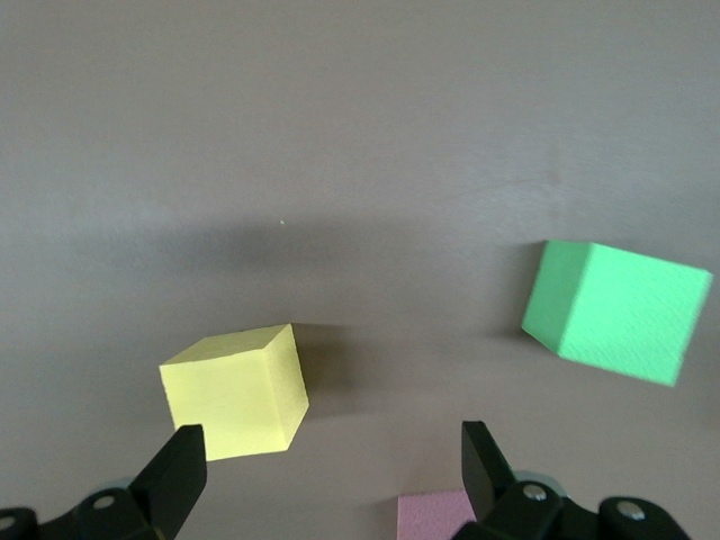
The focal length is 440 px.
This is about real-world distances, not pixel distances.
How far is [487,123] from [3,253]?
34.1 centimetres

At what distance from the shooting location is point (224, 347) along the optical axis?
0.261m

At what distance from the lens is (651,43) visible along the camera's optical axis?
0.836 ft

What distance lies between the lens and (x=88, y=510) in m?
0.100

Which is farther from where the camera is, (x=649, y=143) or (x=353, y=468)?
(x=353, y=468)

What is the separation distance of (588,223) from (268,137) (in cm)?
21.0

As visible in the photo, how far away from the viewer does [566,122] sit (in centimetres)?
26.4

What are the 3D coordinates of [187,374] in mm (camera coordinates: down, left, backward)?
(57, 97, -241)

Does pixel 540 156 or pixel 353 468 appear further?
pixel 353 468

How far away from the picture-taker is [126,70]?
11.13 inches

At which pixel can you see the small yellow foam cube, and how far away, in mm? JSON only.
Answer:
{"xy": [236, 392], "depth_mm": 238}

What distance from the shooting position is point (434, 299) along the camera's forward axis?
0.283 meters

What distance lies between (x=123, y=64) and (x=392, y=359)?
262 millimetres

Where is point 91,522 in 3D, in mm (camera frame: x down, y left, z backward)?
(56, 60, -96)

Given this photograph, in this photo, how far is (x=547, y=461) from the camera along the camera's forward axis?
28.9 centimetres

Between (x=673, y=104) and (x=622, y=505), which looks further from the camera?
(x=673, y=104)

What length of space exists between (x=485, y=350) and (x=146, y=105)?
27.4 centimetres

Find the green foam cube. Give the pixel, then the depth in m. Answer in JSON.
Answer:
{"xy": [613, 309], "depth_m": 0.219}

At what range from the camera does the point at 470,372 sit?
286mm
